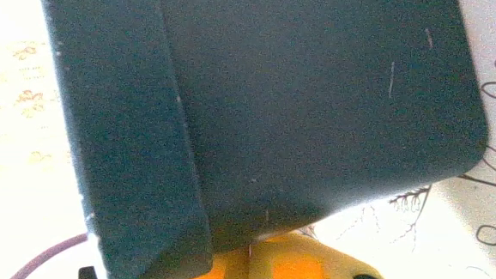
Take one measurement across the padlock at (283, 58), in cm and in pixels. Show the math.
True size ≈ 7.5 cm
Endpoints: (62, 104), (462, 21)
Size in pixels = √((462 - 62)² + (104 - 21)²) = 409 px
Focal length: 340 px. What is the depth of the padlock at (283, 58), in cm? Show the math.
Depth = focal length · true size / size in pixels = 340 · 7.5 / 409 = 6.2 cm
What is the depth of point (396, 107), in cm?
6.4
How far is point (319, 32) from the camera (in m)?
0.062
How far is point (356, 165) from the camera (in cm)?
6.2
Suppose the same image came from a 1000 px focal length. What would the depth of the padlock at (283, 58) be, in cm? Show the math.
Depth = focal length · true size / size in pixels = 1000 · 7.5 / 409 = 18.3 cm
